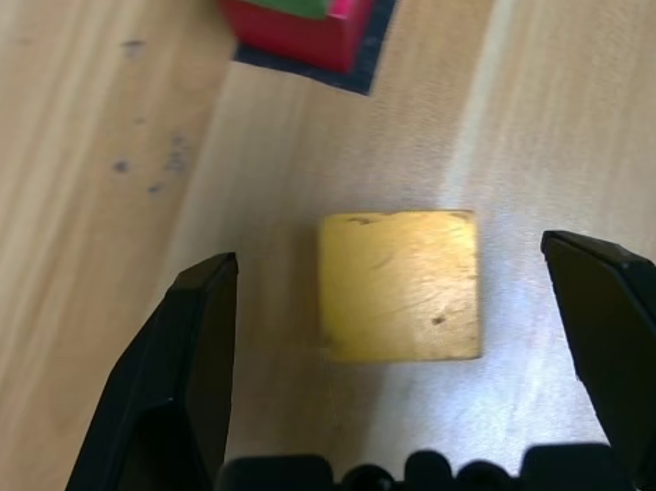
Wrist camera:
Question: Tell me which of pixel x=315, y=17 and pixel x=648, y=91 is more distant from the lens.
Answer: The farther one is pixel x=648, y=91.

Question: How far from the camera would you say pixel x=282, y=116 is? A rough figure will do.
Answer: Close to 0.19 m.

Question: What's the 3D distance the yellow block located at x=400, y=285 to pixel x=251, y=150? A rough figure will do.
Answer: Straight line: 0.08 m.

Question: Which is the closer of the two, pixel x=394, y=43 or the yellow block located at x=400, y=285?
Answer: That would be the yellow block located at x=400, y=285.

